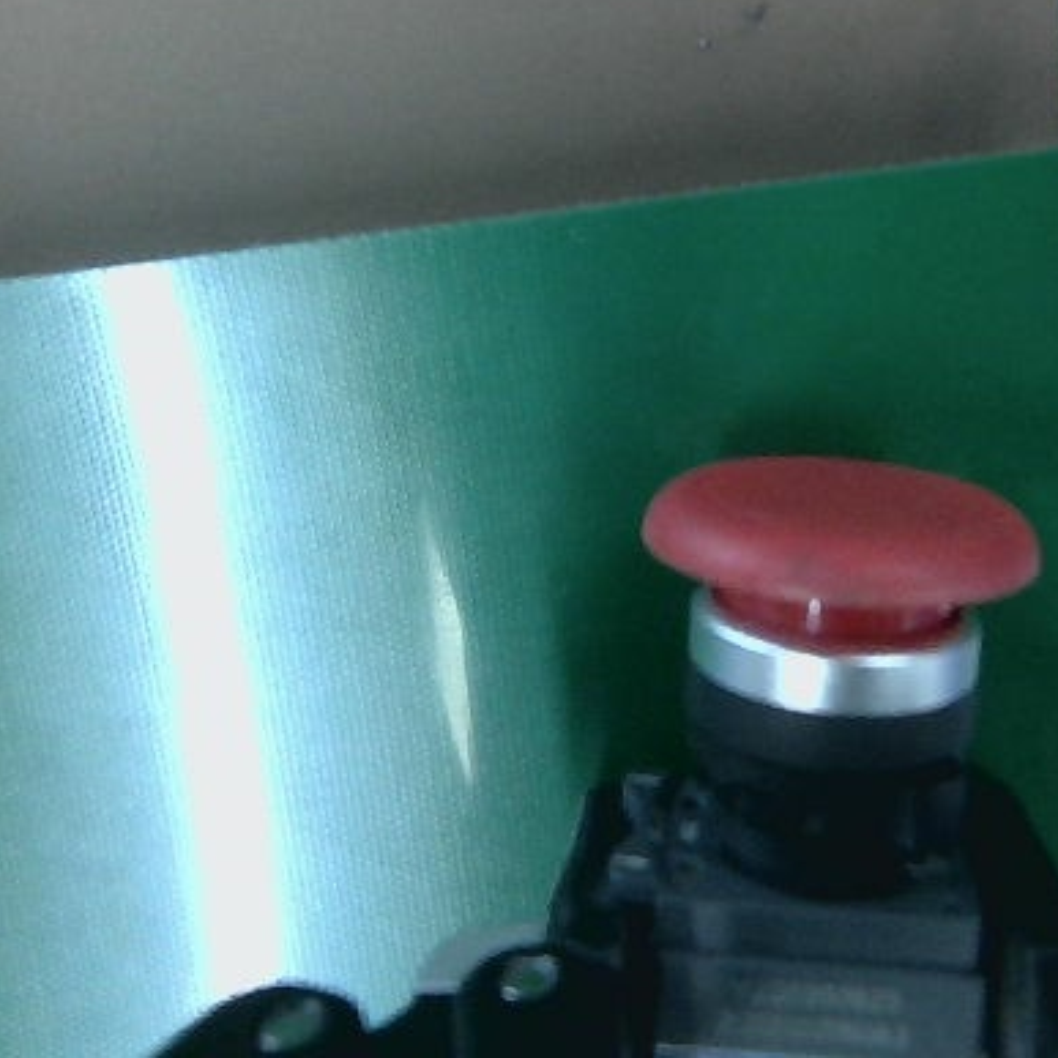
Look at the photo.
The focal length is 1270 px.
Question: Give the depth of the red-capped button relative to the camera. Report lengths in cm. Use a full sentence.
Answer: From the lens, the red-capped button is about 13.1 centimetres away.

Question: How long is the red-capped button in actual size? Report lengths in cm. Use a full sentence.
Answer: Physically, the red-capped button is about 4.2 centimetres in length.

